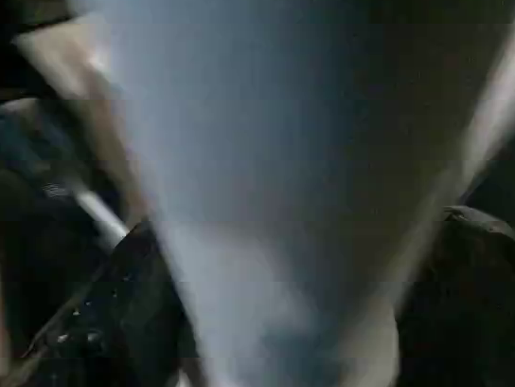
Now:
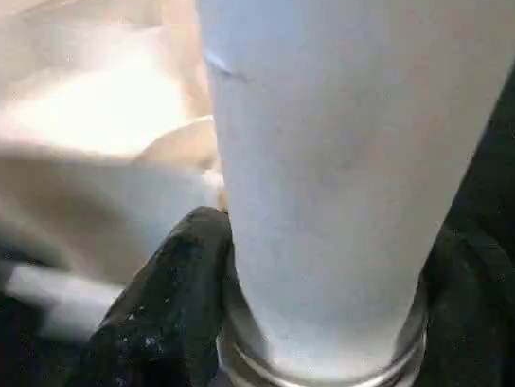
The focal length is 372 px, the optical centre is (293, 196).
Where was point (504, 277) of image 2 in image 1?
on the gripper
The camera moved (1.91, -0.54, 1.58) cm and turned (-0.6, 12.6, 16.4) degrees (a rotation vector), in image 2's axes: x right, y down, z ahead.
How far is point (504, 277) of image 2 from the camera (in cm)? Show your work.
In image 1: it moves with the camera, so can't triangulate
Estimated depth ≈ 6.8 cm
